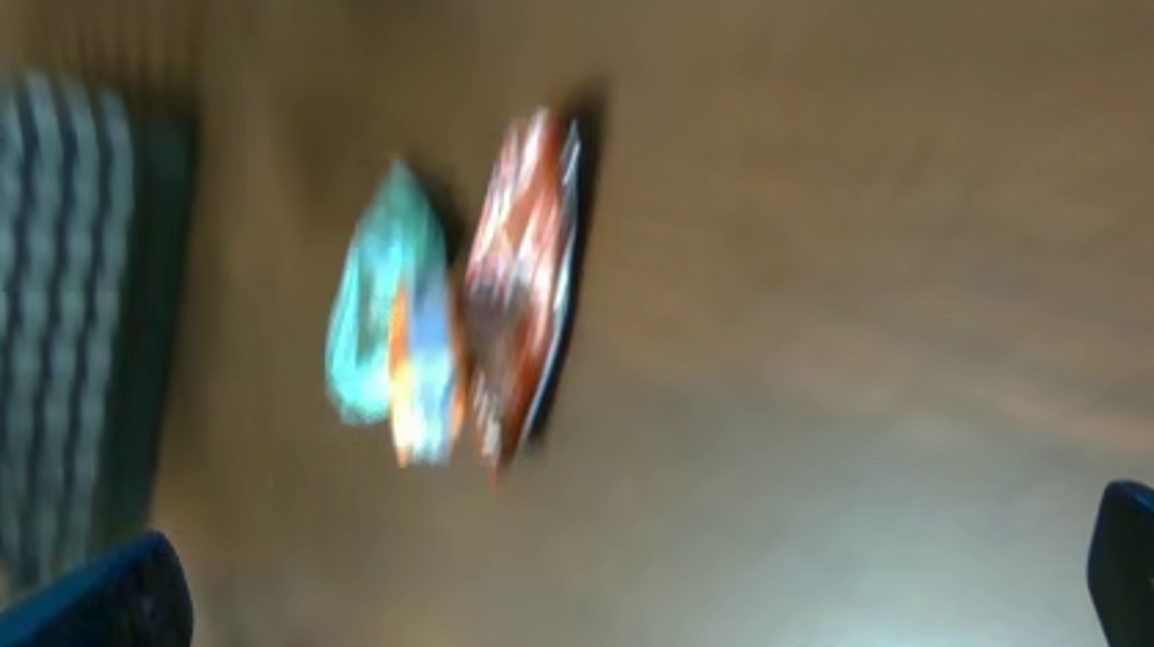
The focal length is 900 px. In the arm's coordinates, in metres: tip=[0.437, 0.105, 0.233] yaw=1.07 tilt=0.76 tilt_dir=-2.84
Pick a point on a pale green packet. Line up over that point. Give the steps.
Pale green packet: at (395, 257)
Spot straight below the gripper: (1033, 404)
Error right in the picture ~ -0.271 m
Error up in the picture ~ 0.057 m
Picture right, in the arm's axes = (cos(yaw), sin(yaw)) = (cos(1.07), sin(1.07)) = (0.480, 0.877)
Picture up, in the arm's axes = (-sin(yaw), cos(yaw)) = (-0.877, 0.480)
Move = error right * picture right + error up * picture up = -0.271 * (0.480, 0.877) + 0.057 * (-0.877, 0.480) = (-0.180, -0.210) m
New position = tip + move = (0.437, 0.105) + (-0.180, -0.210) = (0.257, -0.105) m
Distance to move = sqrt((-0.180)**2 + (-0.210)**2) = 0.277 m
Lined up before moving (within 0.02 m)? 0.277 >= 0.02, so no
